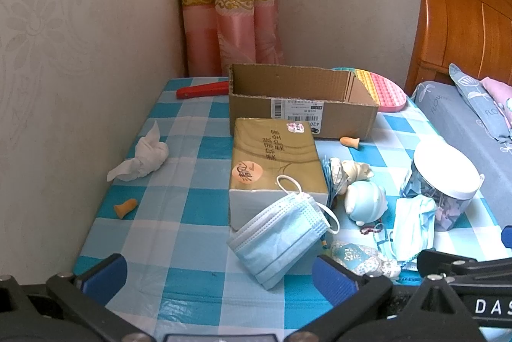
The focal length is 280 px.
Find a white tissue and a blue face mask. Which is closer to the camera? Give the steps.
White tissue: pixel (152, 152), depth ≈ 36.3 cm
Blue face mask: pixel (279, 235), depth ≈ 23.5 cm
Depths: 23.5 < 36.3
Answer: blue face mask
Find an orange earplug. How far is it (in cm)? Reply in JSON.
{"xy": [128, 206], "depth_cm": 32.1}
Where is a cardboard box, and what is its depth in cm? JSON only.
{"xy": [340, 107], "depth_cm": 36.9}
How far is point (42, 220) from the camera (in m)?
0.227
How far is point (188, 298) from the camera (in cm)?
24.5
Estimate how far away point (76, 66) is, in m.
0.259
